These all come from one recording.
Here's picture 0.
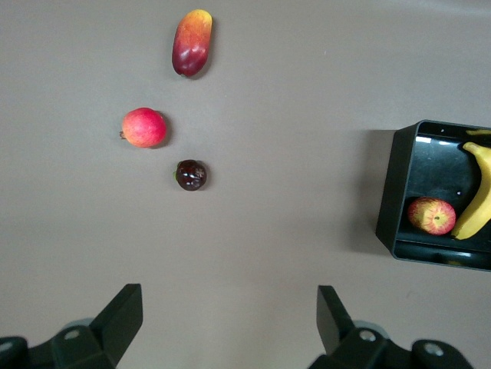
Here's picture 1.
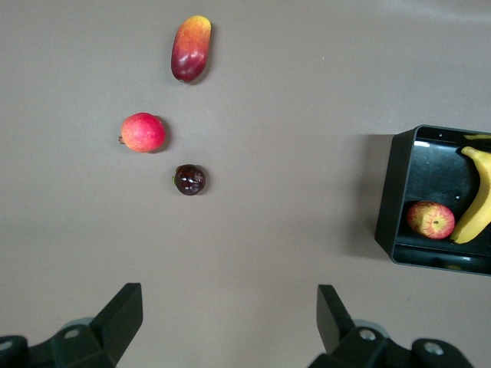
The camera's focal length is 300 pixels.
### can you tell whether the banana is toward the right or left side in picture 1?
right

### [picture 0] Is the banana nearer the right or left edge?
right

